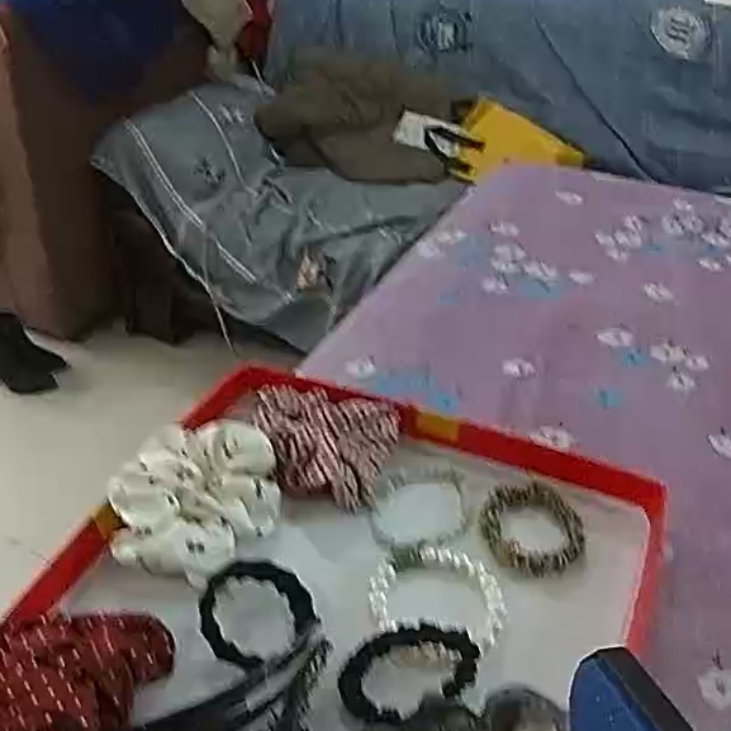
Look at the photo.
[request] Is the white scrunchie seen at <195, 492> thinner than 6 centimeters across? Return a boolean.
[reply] false
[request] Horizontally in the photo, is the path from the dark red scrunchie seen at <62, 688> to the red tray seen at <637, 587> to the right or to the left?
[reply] right
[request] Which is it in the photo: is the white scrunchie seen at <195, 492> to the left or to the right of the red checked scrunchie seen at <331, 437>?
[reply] left
